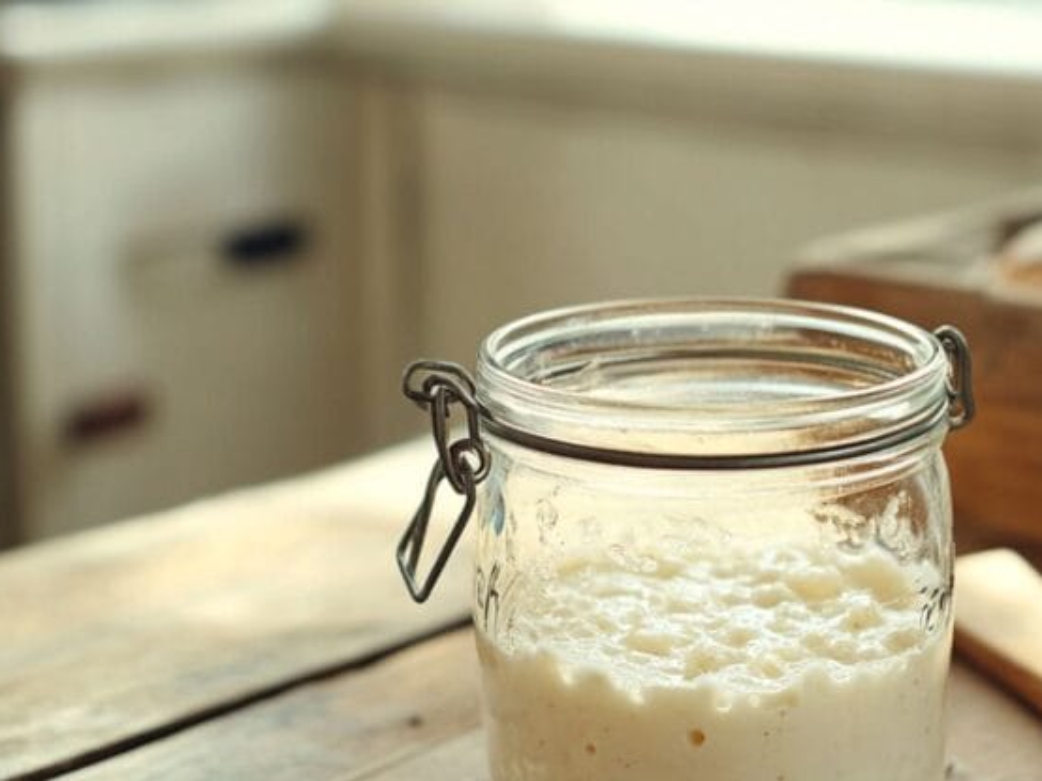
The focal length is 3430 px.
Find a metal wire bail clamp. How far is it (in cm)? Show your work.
Position in the image: (471, 448)
Edges: (429, 471), (973, 396)
Size in the image = √((973 - 429)² + (471 - 396)²) = 549 px
Physical size ≈ 12.3 cm
Depth = focal length × physical size / size in the image = 3430 × 12.3 / 549 = 76.8 cm
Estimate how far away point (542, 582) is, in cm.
76.3
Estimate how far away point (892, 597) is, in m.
0.77
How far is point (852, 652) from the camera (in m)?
0.75
